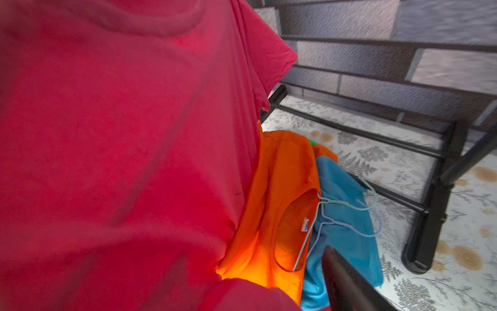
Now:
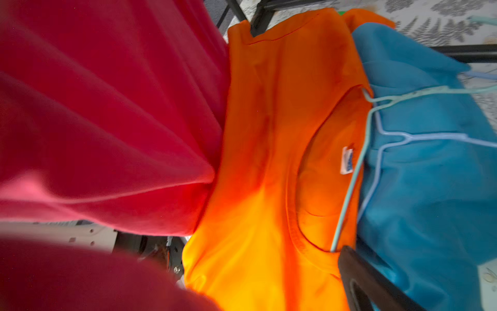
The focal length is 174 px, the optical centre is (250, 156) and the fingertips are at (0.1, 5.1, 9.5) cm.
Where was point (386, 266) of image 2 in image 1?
[315, 284]
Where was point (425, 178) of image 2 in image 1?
[336, 242]
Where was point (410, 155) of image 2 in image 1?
[333, 230]
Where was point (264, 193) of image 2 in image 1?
[259, 234]
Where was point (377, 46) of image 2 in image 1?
[327, 170]
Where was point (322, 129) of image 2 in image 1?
[294, 203]
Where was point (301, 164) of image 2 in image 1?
[281, 220]
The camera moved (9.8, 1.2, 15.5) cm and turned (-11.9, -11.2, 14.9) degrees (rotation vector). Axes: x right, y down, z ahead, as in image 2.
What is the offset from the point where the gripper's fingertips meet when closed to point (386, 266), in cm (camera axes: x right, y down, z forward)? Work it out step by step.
Match in image 1: (315, 284)
Lens distortion: small, but non-square pixels can throw off triangulation
Depth by eye: about 14.3 cm
Right of the camera: about 11.2 cm
Down from the camera: about 8.4 cm
Offset = (right, down, depth) - fingertips = (11.2, 8.4, 14.3) - (0.1, 5.1, 9.5) = (11.1, 3.3, 4.8) cm
Between the fingers? no
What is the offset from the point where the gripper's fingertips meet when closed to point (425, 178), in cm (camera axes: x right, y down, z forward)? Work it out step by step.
Match in image 1: (336, 242)
Lens distortion: small, but non-square pixels can throw off triangulation
Depth by eye: about 13.6 cm
Right of the camera = (x - centre x) * depth / focal length = (425 - 250) * 13.6 / 174 = 13.7 cm
Down from the camera = (y - centre y) * depth / focal length = (178 - 156) * 13.6 / 174 = 1.7 cm
Offset = (right, down, depth) - fingertips = (13.7, 1.7, 13.6) - (0.1, 5.1, 9.5) = (13.6, -3.4, 4.1) cm
Between the fingers? no
